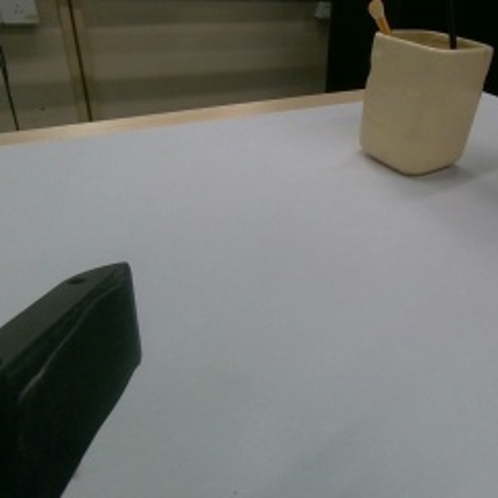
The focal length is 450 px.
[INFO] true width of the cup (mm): 98
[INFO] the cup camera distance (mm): 360
